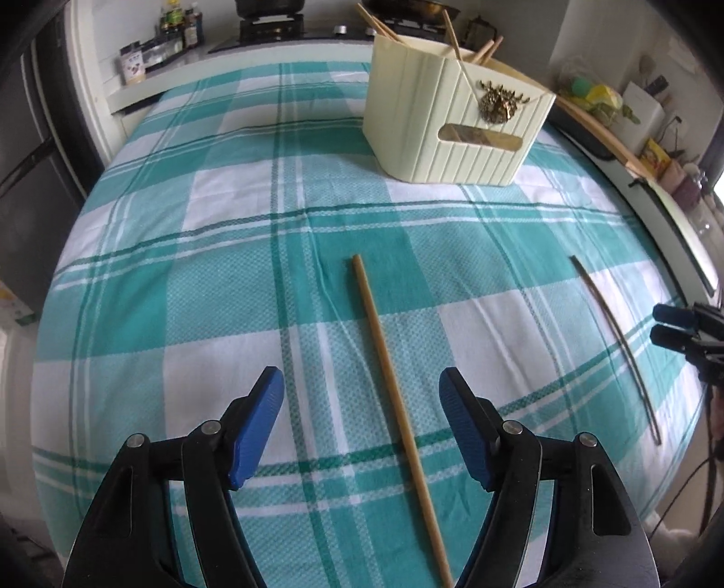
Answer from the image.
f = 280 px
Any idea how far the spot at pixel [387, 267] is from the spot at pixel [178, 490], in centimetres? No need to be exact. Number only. 19
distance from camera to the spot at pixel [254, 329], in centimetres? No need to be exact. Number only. 16
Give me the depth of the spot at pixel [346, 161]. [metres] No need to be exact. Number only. 0.25
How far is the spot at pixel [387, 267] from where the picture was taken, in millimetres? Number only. 188
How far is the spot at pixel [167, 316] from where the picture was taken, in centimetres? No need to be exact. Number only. 15
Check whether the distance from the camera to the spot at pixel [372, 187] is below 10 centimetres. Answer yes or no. no
